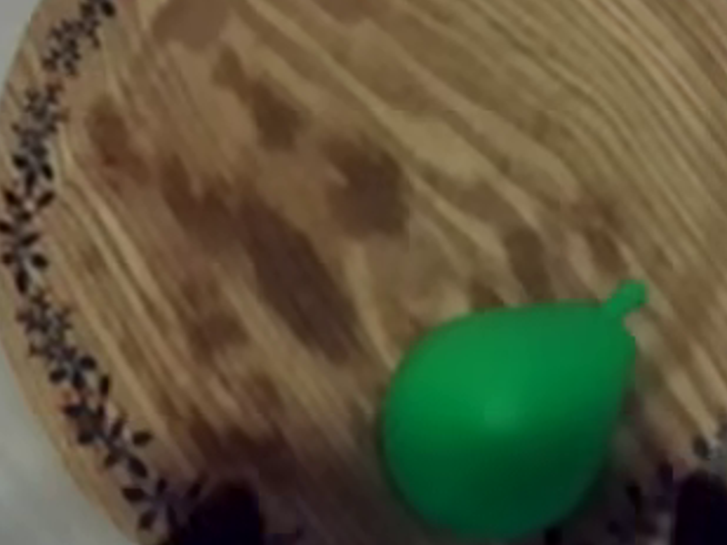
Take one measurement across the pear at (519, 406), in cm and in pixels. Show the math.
Real span ≈ 6.9 cm
Edge pixels: (500, 309), (545, 528)
Span in pixels = √((545 − 500)² + (528 − 309)²) = 224 px
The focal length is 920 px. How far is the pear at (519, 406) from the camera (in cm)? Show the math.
Distance = focal length × real span ÷ span in pixels = 920 × 6.9 ÷ 224 = 28.3 cm
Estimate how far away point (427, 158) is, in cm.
31.8
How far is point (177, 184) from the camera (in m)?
0.328
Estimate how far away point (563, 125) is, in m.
0.313
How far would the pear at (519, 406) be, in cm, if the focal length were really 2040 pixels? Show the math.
Distance = focal length × real span ÷ span in pixels = 2040 × 6.9 ÷ 224 = 62.8 cm
